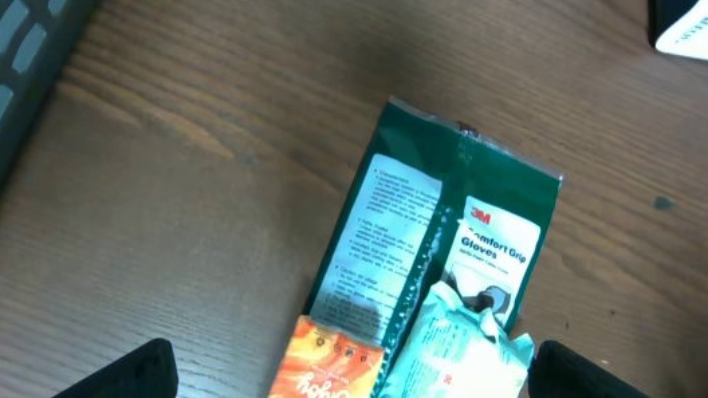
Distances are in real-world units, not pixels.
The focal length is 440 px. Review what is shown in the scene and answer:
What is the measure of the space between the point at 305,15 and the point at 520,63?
0.542 feet

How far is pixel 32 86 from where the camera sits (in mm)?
236

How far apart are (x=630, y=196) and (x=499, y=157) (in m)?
0.112

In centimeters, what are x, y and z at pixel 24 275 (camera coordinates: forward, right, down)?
(24.9, -19.3, 4.5)

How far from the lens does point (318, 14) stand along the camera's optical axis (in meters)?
0.311

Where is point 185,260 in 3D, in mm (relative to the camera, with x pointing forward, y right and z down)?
(267, -104, 38)

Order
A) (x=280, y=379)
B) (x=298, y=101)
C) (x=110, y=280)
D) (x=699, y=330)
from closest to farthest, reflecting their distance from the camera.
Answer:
(x=280, y=379) → (x=110, y=280) → (x=298, y=101) → (x=699, y=330)

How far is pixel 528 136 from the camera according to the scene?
32.5cm

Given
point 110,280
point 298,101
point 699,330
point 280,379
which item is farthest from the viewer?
point 699,330

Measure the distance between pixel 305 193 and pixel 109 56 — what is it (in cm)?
15.3

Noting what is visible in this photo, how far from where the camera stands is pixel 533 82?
333 mm

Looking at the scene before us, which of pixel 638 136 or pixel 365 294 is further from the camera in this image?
pixel 638 136

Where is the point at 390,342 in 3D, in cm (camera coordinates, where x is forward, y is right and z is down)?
(26.9, 2.3, 9.0)

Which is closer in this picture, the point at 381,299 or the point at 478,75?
the point at 381,299

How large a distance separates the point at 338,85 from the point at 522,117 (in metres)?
0.139

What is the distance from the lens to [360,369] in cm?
23.3

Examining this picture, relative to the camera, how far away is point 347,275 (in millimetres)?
273

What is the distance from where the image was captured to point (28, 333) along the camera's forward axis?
0.244 m

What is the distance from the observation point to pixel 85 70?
0.902 feet

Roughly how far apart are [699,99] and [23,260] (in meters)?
0.505

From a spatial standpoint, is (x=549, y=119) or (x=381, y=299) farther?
(x=549, y=119)

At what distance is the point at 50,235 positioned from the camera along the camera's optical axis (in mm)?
255

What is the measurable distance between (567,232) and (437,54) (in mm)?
161
